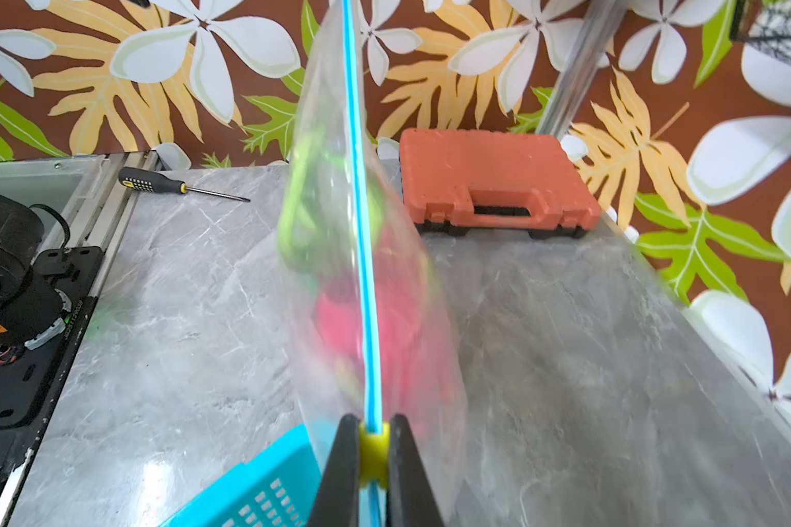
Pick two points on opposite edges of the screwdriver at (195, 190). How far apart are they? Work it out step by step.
True span ≈ 19.2 cm
Opposite edges: (118, 176), (250, 201)
Span in pixels = √((250 − 118)² + (201 − 176)²) = 134 px
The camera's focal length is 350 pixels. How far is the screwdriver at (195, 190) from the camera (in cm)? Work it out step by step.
Distance from the camera = focal length × true span ÷ span in pixels = 350 × 19.2 ÷ 134 = 50.1 cm
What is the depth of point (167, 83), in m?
0.516
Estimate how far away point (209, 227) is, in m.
0.486
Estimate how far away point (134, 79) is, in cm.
50.4
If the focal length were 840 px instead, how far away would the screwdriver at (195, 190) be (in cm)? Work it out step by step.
Distance from the camera = focal length × true span ÷ span in pixels = 840 × 19.2 ÷ 134 = 120.4 cm
